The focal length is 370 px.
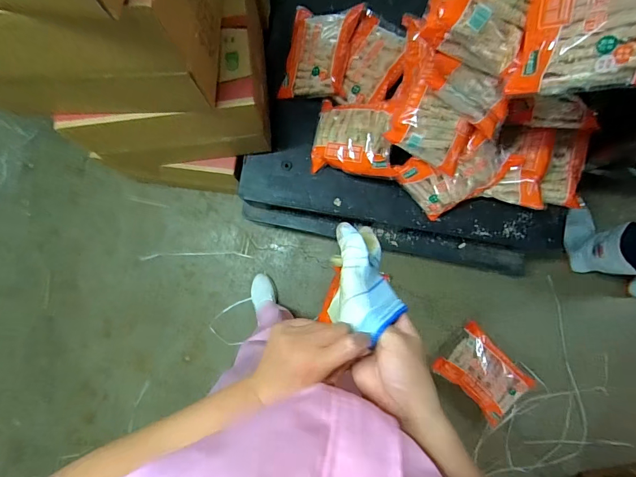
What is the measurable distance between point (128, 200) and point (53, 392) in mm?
780

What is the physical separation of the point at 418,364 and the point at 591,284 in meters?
1.539

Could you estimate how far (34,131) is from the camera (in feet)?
4.810

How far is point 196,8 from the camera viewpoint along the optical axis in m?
0.722

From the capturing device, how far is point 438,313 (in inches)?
54.25

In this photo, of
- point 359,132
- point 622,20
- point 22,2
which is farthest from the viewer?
point 359,132

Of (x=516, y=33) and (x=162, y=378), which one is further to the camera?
(x=162, y=378)

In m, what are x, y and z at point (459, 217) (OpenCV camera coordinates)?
(0.432, -0.065, 1.136)

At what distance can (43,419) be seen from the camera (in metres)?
1.381

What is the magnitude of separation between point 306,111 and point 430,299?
803 mm

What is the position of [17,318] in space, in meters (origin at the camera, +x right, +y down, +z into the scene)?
(-1.129, 0.300, 1.347)

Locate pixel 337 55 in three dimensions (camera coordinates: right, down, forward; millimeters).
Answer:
(56, -538, 1085)

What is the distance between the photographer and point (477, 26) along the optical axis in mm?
654

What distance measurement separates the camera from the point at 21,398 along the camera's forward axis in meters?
1.366

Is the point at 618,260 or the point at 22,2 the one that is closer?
the point at 22,2

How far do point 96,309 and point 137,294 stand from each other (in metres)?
0.162

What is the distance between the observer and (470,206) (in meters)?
1.131

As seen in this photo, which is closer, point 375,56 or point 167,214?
point 375,56

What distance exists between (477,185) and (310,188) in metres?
0.484

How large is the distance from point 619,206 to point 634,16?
1.099m

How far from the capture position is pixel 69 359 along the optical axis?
53.46 inches

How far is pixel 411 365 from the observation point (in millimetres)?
350

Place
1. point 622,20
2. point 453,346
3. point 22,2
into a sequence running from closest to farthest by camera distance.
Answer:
point 22,2
point 622,20
point 453,346
